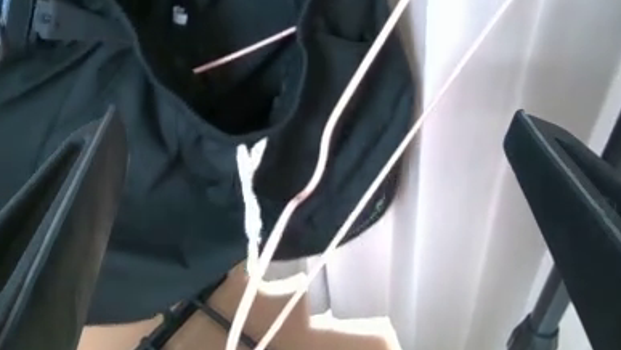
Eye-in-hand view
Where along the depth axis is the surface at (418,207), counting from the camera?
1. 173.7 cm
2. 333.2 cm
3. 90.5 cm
3
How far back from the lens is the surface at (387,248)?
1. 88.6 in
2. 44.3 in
2
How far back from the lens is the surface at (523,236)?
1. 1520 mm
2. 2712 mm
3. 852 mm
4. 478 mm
3
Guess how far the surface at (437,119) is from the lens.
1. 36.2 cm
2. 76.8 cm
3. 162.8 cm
2
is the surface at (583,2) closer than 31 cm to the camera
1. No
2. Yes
1
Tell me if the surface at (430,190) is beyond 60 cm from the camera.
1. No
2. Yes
2
